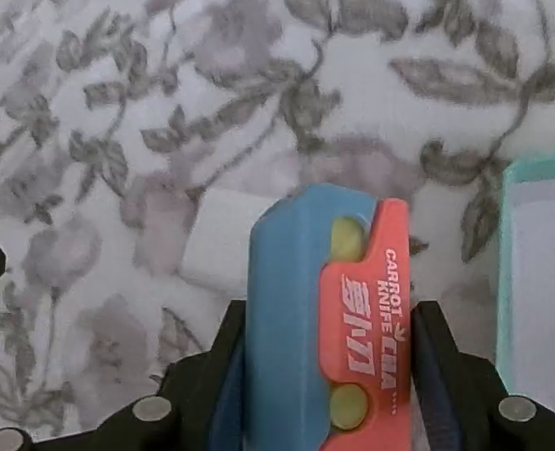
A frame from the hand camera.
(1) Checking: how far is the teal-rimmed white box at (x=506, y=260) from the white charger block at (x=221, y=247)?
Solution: Approximately 105 mm.
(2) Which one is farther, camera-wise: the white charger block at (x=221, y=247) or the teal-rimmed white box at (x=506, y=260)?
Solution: The white charger block.
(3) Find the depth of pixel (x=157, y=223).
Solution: The camera is 248 mm from pixel (x=157, y=223).
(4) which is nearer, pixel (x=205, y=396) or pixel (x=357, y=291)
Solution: It's pixel (x=205, y=396).
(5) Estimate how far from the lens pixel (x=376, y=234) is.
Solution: 113 mm, roughly.
